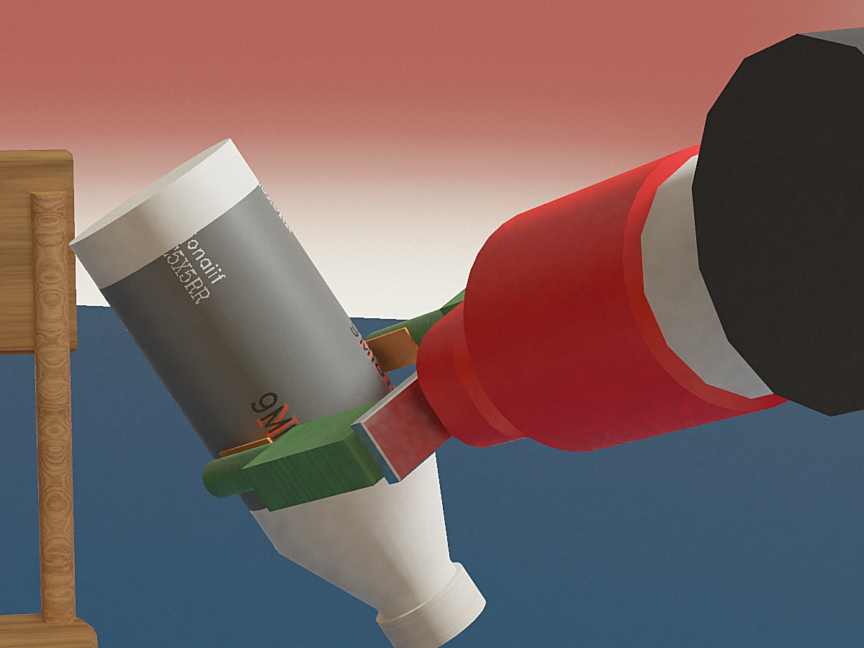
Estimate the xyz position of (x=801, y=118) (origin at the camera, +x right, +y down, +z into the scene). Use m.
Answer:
(0.070, -0.039, 0.476)

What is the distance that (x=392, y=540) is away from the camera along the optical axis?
0.714 meters

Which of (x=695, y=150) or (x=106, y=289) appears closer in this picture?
(x=695, y=150)

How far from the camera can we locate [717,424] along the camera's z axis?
4106 millimetres

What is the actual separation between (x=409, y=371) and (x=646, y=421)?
3797 mm

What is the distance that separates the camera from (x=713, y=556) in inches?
138.84

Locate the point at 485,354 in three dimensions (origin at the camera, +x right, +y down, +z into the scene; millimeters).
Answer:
(13, 7, 591)

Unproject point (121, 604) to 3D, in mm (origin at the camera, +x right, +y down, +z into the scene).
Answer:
(-409, 369, 3318)

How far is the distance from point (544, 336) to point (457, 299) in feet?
0.432

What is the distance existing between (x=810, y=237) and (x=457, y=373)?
0.143 m

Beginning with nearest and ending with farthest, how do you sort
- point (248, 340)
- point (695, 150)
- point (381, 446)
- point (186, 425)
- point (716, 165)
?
point (716, 165), point (695, 150), point (381, 446), point (248, 340), point (186, 425)

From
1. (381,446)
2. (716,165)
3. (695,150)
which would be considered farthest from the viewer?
(381,446)

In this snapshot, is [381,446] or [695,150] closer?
[695,150]

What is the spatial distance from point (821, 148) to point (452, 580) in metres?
0.286

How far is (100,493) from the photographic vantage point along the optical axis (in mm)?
3733

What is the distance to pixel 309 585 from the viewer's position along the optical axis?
339.6 cm

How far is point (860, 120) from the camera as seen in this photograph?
46.3 centimetres

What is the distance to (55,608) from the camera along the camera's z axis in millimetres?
2055

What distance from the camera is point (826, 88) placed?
18.48 inches

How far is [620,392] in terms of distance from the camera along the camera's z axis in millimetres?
562

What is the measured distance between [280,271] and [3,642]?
138.0 centimetres

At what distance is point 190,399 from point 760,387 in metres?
0.217
